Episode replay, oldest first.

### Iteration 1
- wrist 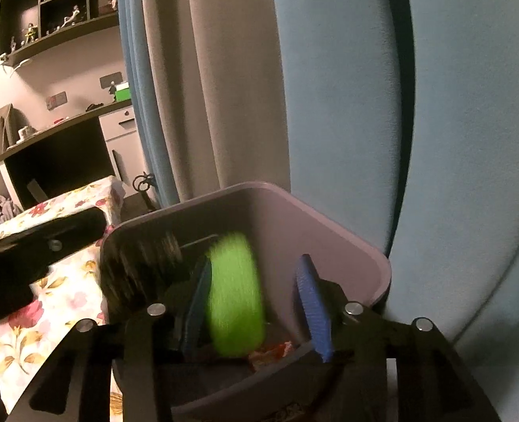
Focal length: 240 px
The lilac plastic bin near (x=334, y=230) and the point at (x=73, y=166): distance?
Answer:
The distance is about 161.2cm.
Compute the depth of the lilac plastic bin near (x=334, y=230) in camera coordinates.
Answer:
The camera is 24.9cm from the lilac plastic bin near (x=334, y=230).
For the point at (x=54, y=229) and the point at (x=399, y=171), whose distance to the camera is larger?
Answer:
The point at (x=399, y=171) sits farther back.

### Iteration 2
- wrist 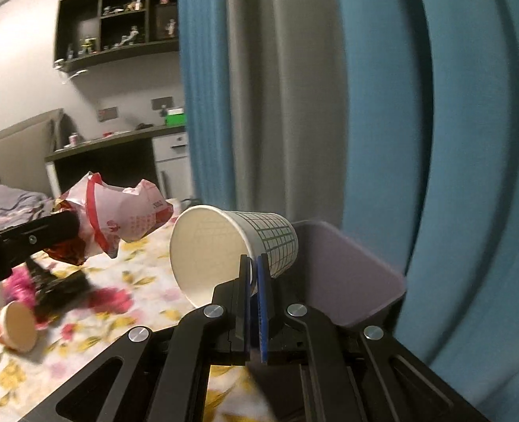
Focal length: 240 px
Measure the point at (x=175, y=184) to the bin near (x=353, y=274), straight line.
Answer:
Roughly 129.2cm.
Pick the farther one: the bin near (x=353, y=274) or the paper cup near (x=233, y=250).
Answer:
It would be the bin.
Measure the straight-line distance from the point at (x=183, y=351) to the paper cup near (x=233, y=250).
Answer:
I'd say 10.9cm.
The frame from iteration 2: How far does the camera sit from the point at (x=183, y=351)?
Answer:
Depth: 6.1cm.
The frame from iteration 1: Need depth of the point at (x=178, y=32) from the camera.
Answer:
Its depth is about 29.3cm.
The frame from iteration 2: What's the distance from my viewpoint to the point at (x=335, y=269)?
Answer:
Depth: 41.9cm.
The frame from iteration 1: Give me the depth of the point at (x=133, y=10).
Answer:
Its depth is about 32.4cm.
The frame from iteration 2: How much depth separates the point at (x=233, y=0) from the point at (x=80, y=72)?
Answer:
Around 81.5cm deeper.
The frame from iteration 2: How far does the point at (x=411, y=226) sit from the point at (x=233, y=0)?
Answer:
Approximately 51.2cm.
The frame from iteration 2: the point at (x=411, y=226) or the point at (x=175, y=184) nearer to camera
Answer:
The point at (x=411, y=226).
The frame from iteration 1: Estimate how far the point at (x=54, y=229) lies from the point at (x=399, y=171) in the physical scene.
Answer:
Approximately 22.8cm.
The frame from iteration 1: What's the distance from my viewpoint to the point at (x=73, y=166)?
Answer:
The depth is 121.1cm.
